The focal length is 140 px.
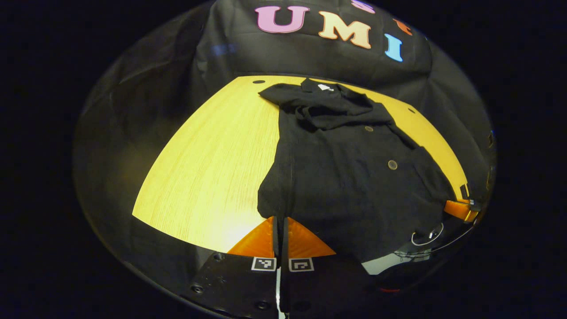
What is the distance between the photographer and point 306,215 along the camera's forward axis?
0.15 metres

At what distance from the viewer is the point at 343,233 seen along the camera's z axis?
0.13 m

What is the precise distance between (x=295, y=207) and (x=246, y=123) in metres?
0.21

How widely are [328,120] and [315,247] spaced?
254mm

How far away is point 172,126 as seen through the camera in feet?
1.54

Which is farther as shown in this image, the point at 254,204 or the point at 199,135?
the point at 199,135

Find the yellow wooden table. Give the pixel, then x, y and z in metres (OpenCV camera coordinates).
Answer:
(212, 168), at (-0.107, 0.013, 0.194)

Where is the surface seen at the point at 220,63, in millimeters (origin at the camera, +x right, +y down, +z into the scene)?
(-389, -694, 602)

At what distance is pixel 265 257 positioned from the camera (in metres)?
0.07

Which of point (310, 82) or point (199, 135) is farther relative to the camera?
point (310, 82)

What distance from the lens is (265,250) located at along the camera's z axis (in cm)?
8.1

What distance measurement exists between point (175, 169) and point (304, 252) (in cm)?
23.2

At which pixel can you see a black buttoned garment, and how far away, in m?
(350, 168), 0.189 m

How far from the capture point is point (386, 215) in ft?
0.45

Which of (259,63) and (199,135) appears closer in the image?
(199,135)

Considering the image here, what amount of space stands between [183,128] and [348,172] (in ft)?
1.16

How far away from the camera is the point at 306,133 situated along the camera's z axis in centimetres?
24.6

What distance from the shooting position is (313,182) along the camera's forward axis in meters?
0.17

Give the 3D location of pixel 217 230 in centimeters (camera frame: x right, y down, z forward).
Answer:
(-7.8, 9.3, 13.4)
